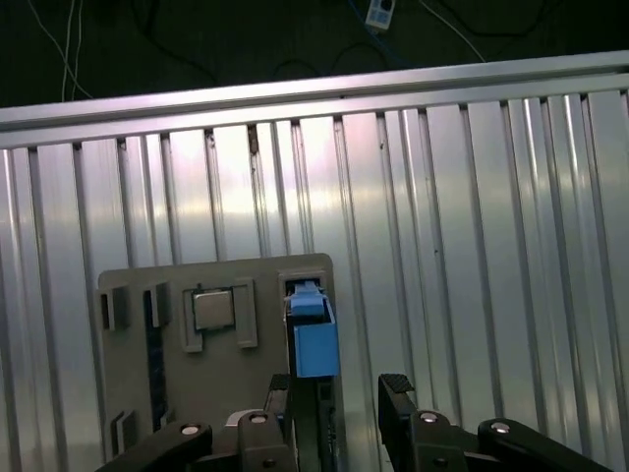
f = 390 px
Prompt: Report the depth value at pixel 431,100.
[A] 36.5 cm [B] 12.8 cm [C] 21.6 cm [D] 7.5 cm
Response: A

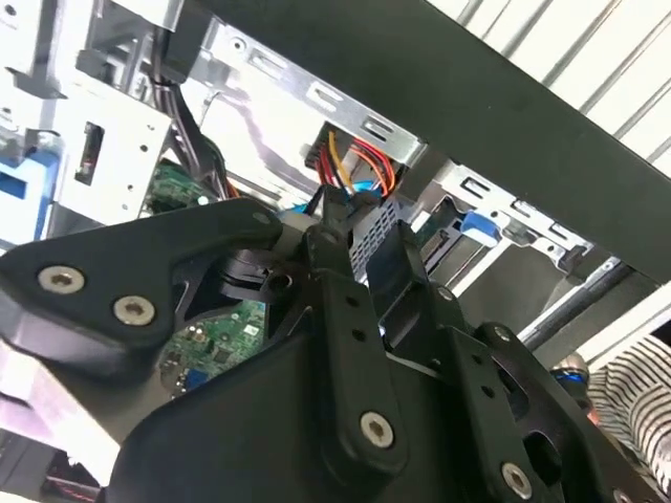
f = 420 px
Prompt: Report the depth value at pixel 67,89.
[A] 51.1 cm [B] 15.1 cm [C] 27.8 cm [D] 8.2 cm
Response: B

